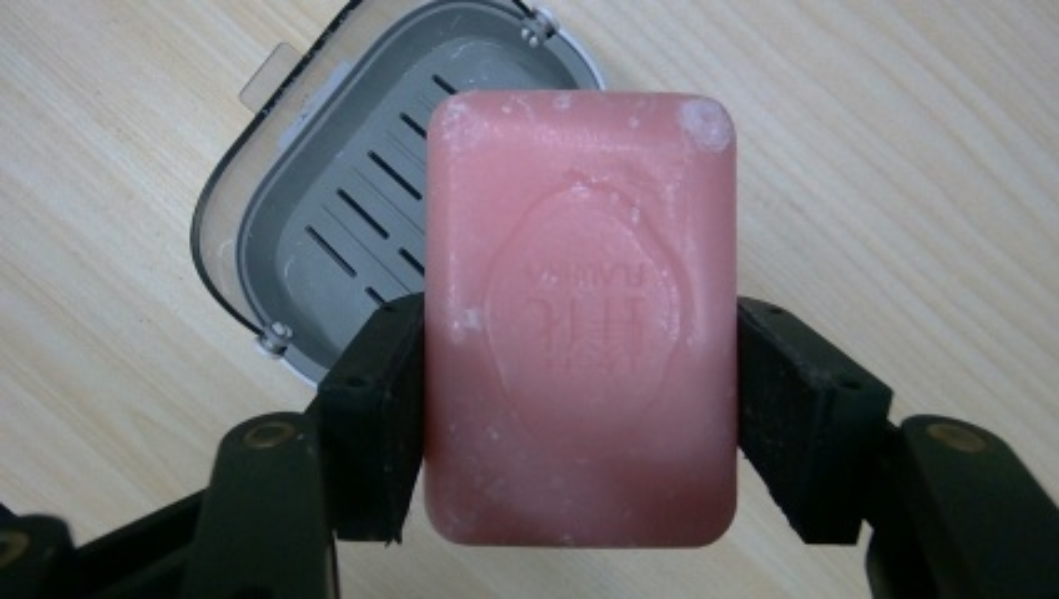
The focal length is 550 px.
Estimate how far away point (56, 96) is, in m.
0.205
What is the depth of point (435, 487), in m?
0.089
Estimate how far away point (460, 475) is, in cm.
8.7
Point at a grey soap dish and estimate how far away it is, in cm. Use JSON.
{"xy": [305, 225], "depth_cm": 18.3}
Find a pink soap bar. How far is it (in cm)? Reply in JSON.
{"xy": [583, 178], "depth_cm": 8.5}
